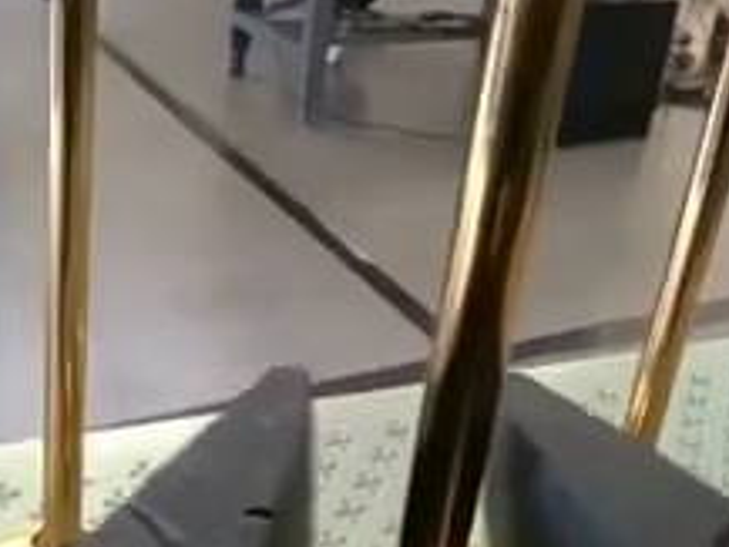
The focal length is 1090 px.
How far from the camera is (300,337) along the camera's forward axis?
226.3 cm

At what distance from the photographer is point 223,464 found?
0.083m

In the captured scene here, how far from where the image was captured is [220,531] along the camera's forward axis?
2.83 inches

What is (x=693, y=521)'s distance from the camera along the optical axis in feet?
0.245

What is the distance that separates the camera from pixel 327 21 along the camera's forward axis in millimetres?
3387

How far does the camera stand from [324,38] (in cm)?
340.5

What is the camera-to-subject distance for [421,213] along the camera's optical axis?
2922mm

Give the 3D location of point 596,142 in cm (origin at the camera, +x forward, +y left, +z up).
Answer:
(369.8, -77.1, 44.1)

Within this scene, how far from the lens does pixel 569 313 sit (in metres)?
2.591

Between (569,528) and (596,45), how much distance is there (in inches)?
142.06

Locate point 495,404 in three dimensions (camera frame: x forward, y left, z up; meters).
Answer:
(0.090, -0.011, -0.011)

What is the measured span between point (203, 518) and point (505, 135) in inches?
1.35

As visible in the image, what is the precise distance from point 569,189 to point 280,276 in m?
1.173

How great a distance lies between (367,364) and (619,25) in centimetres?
185.9

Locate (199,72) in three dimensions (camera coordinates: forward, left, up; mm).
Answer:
(3873, 595, 725)

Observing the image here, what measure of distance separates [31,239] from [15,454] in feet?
8.055

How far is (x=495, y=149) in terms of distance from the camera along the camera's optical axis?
8.0 centimetres
